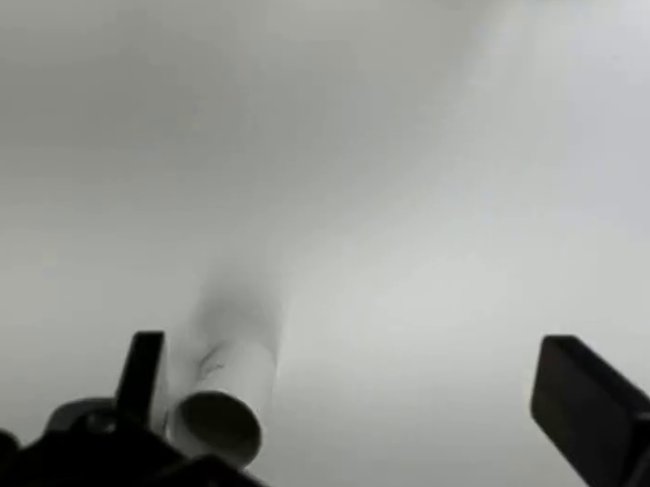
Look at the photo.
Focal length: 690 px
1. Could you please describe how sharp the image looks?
The image is rather soft and blurry, with little fine detail.
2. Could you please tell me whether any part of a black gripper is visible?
Yes, black gripper parts are visible near the bottom of the photo.
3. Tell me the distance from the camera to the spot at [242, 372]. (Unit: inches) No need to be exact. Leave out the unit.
25
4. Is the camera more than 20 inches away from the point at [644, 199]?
Yes
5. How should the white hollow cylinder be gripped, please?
Gently, around its sides
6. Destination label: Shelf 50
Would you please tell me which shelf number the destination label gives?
The destination label gives shelf 50.
